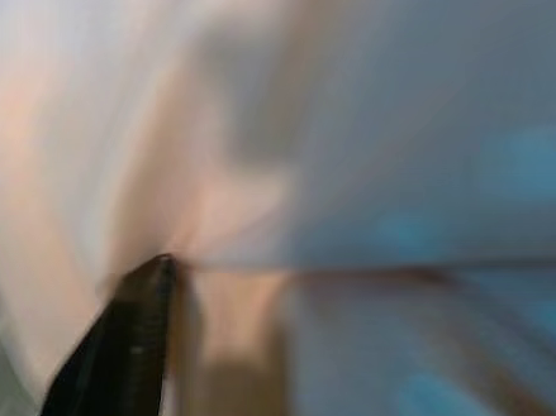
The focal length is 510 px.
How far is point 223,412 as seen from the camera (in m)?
0.10

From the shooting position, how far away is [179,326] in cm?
10.3

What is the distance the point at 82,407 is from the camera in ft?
0.25

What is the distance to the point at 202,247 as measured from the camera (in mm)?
103

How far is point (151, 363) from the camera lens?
0.285ft

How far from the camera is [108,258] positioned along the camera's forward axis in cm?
10.3

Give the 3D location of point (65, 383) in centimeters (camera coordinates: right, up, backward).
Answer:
(-3.4, -2.8, -7.9)

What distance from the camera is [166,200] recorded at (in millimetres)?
100

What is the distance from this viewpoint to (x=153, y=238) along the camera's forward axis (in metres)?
0.10

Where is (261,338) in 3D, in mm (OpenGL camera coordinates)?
(-3, -26, -102)

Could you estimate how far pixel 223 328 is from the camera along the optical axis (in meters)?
0.10

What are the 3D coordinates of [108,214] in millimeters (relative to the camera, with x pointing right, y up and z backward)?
(-34, -1, -100)
